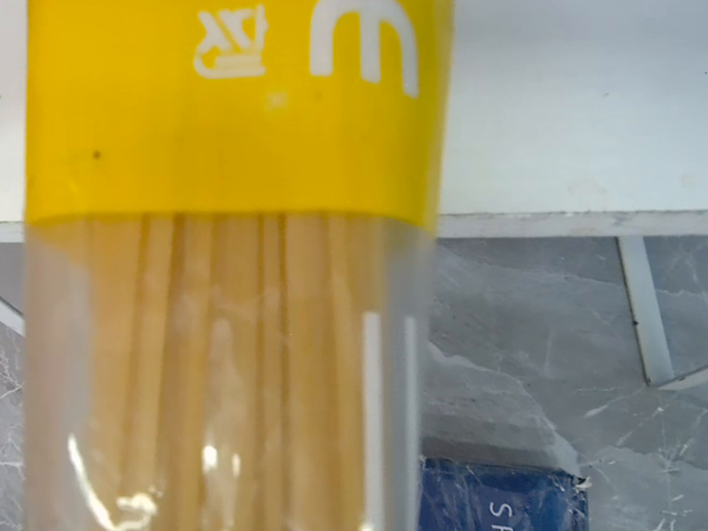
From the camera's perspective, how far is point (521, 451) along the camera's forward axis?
0.931ft

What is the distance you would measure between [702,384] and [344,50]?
296 millimetres

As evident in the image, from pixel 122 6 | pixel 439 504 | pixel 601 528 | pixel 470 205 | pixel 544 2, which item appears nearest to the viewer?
pixel 122 6

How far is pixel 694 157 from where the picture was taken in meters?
0.15

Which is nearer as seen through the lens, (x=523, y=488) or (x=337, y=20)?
(x=337, y=20)

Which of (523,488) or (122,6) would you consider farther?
(523,488)

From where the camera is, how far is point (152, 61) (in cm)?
6.6

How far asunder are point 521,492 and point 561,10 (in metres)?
0.17

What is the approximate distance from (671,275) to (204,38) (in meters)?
0.31

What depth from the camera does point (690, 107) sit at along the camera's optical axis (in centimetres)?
15.8

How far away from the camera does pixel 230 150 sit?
63 millimetres

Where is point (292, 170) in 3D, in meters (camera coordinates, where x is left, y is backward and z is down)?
(0.007, -0.063, -0.010)

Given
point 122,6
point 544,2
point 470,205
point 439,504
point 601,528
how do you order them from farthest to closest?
1. point 601,528
2. point 439,504
3. point 544,2
4. point 470,205
5. point 122,6

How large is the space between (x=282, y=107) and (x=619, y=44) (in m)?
0.13

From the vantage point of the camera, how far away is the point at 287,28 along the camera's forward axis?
6.7cm

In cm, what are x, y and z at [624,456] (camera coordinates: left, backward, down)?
(-12.0, -28.7, 8.3)

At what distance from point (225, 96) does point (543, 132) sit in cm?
10.7

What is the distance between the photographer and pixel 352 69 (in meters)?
0.07

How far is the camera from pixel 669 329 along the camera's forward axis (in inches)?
12.32

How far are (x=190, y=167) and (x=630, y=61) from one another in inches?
5.43

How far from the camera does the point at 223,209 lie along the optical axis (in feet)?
0.20

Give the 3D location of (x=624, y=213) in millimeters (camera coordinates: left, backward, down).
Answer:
(-60, -147, -11)

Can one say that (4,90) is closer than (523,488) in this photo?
Yes
